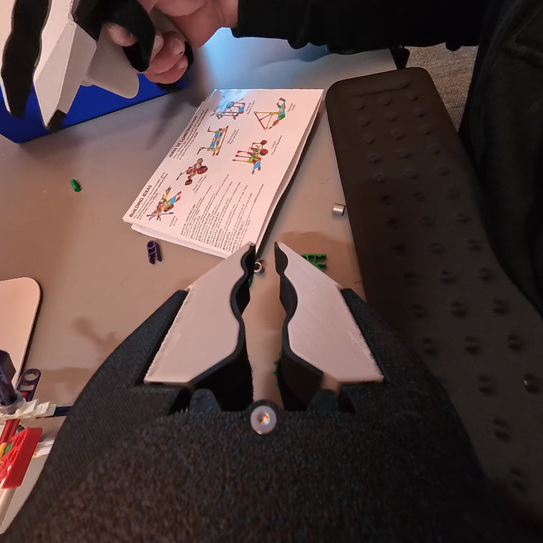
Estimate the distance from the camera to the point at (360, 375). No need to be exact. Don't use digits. Six centimetres
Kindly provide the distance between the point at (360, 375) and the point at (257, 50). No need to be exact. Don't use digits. Forty-one centimetres
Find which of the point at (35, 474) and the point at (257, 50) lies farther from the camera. The point at (257, 50)
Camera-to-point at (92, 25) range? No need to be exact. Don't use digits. Fourteen centimetres
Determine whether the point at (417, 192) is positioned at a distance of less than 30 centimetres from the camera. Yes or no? Yes
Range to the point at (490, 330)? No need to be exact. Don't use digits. Fourteen centimetres
